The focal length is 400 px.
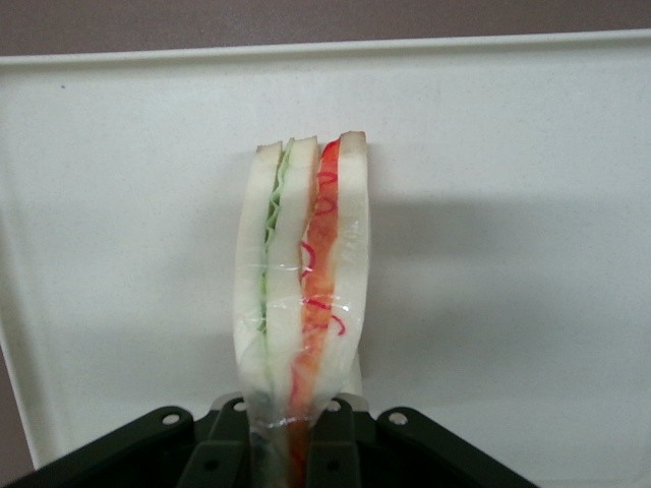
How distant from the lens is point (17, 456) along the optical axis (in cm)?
24.4

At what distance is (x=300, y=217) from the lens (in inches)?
5.49

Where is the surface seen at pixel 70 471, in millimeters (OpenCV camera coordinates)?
(-59, 51, 90)

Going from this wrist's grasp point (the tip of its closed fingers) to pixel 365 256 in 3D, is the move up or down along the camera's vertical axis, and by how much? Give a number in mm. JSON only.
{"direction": "up", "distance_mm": 50}

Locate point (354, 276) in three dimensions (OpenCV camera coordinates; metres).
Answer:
(0.009, 0.009, 0.129)

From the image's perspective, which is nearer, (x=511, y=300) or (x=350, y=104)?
(x=350, y=104)

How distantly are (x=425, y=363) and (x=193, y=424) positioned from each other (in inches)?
5.59

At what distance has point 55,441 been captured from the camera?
0.777 ft

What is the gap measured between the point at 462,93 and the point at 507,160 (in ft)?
0.129

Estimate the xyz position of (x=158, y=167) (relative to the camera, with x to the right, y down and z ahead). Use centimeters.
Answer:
(-8.5, -4.1, 19.6)

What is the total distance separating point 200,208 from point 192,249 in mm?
22

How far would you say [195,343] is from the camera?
220 mm

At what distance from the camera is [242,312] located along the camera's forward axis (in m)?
0.127

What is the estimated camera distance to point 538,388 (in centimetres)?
22.4

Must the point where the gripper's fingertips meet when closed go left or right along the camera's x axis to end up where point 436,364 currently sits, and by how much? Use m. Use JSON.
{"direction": "right", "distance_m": 0.073}

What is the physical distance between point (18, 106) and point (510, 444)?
0.321m

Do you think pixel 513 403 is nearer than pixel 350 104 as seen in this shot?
No

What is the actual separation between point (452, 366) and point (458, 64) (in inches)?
6.17

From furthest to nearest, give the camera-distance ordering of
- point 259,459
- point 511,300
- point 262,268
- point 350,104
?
point 511,300
point 350,104
point 262,268
point 259,459

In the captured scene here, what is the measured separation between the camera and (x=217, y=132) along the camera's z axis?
0.628ft

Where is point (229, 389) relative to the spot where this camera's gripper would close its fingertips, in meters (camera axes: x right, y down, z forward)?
(-0.045, 0.029, 0.064)

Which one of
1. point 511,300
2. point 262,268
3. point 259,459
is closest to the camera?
point 259,459

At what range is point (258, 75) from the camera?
0.606ft

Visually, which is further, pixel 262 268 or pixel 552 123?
pixel 552 123

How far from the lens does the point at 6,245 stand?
205 millimetres

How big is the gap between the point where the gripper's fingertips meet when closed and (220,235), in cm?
8.5

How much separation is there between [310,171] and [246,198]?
0.086ft
